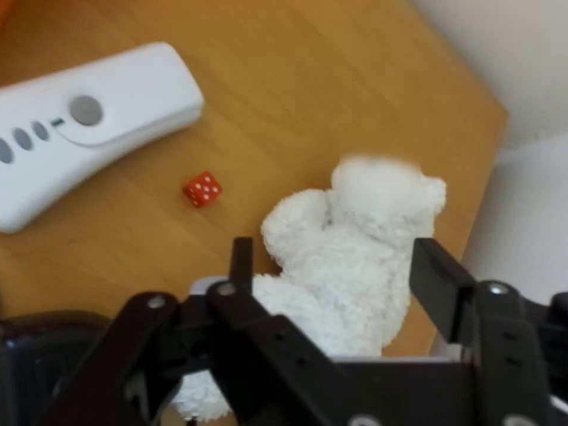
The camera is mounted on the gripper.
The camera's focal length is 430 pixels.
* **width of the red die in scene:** 0.019 metres.
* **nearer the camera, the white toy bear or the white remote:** The white remote.
